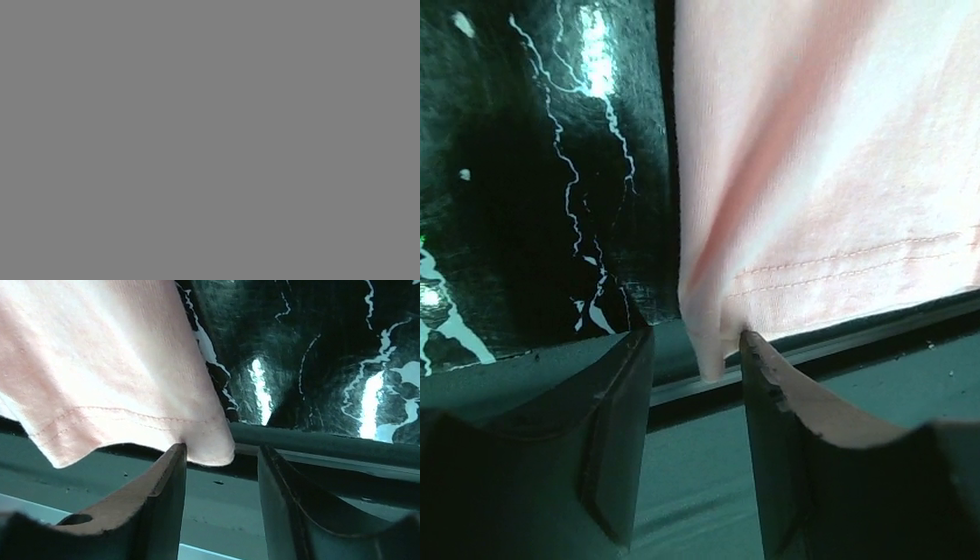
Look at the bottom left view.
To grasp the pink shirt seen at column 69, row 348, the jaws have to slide left.
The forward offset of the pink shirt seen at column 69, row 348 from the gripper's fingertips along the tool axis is 2.3cm.
